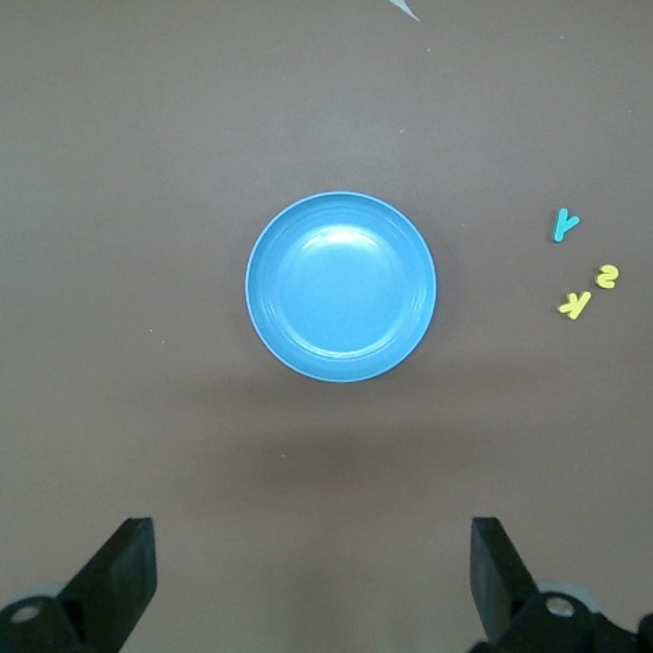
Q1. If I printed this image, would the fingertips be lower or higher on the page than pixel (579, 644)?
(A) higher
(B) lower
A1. A

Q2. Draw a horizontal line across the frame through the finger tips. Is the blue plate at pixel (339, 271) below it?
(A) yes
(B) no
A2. B

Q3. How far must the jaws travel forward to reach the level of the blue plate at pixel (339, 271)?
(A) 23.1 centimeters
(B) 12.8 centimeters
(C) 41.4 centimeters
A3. C

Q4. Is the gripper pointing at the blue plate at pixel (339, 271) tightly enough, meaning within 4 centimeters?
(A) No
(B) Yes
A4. A

